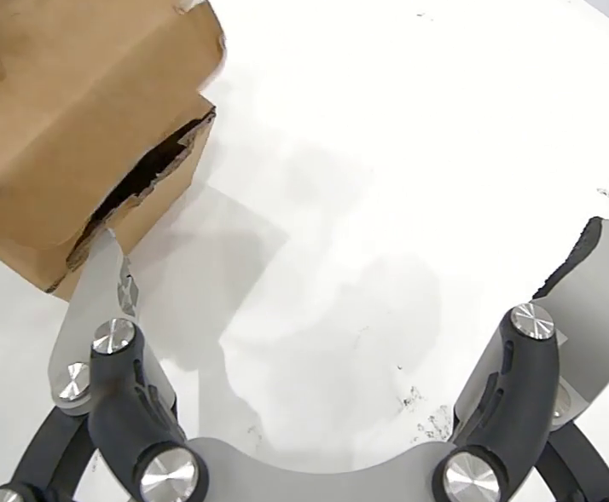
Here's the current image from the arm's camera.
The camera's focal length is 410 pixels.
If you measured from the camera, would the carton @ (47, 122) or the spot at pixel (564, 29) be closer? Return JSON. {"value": "carton @ (47, 122)"}
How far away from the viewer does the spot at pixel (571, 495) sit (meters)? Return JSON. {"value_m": 0.077}
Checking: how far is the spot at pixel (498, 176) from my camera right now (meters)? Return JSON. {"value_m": 0.229}
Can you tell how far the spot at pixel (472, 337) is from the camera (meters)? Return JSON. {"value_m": 0.195}
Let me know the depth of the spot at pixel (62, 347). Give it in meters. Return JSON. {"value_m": 0.094}
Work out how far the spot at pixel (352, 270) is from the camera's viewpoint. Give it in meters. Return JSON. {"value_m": 0.209}
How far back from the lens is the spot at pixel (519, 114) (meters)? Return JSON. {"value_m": 0.246}
